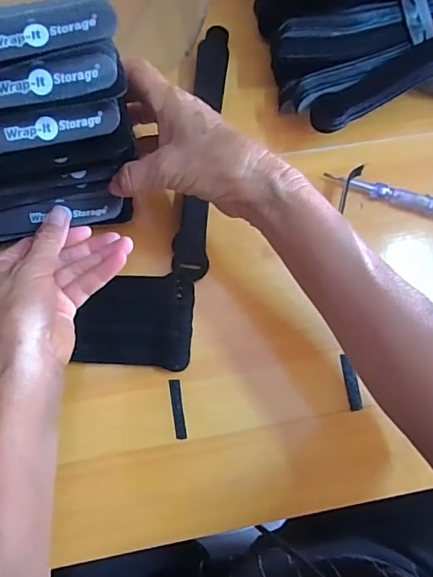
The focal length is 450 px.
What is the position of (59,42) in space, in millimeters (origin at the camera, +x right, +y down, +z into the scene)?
(-85, -130, 247)

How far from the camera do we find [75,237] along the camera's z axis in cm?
34.7

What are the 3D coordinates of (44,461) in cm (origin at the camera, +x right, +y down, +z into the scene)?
(-10.9, 11.0, 26.9)

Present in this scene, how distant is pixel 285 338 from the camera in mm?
386

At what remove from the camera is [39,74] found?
25.5 centimetres

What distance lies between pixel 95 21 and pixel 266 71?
0.672ft

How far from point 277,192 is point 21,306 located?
6.68 inches

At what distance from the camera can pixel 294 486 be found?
362 millimetres

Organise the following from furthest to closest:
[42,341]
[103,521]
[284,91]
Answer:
[284,91], [103,521], [42,341]

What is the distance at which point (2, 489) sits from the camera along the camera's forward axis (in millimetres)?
249

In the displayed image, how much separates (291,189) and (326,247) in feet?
0.132

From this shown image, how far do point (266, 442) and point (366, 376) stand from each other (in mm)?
105

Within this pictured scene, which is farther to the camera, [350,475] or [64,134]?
[350,475]

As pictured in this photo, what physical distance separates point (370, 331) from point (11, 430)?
22.6 cm

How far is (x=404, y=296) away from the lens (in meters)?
0.284

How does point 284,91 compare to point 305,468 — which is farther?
point 284,91

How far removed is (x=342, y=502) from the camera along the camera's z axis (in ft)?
1.197

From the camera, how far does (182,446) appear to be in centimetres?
35.5

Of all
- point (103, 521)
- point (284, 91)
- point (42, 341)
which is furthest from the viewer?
point (284, 91)

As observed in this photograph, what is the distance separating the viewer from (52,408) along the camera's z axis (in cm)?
27.6

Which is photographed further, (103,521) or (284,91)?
(284,91)

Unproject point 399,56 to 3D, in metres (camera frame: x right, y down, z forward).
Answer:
(0.141, -0.180, 0.391)

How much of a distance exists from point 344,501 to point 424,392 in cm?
13.6
